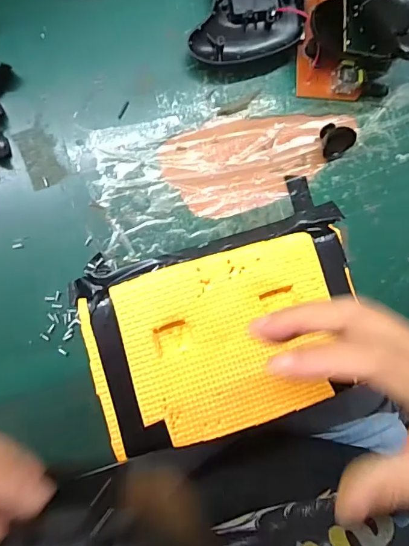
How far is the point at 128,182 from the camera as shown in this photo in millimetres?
308

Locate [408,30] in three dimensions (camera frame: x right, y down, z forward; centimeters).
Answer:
(14.1, -16.7, 29.0)

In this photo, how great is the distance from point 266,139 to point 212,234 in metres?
0.084

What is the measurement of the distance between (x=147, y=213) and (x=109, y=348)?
3.94 inches

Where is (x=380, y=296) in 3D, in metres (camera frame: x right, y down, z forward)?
(0.135, 0.018, 0.322)

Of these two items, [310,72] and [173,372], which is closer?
[173,372]

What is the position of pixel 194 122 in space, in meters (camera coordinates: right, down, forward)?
(-0.008, -0.113, 0.316)

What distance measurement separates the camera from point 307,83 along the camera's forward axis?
32.5 centimetres

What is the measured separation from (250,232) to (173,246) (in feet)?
0.192

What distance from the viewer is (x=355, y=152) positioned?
1.072 ft

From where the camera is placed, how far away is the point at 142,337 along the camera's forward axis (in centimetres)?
28.7

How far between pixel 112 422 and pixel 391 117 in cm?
31.0

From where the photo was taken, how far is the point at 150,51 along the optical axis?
0.316 meters

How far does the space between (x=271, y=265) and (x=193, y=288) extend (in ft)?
0.190

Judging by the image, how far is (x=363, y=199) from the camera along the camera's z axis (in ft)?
1.069

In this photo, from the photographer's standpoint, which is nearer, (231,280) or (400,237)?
(231,280)

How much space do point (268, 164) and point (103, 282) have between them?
0.499ft

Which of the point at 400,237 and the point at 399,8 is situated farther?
the point at 400,237

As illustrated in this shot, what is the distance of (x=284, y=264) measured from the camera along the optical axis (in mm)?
299

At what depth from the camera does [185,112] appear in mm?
316

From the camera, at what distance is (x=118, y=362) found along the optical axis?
0.286m
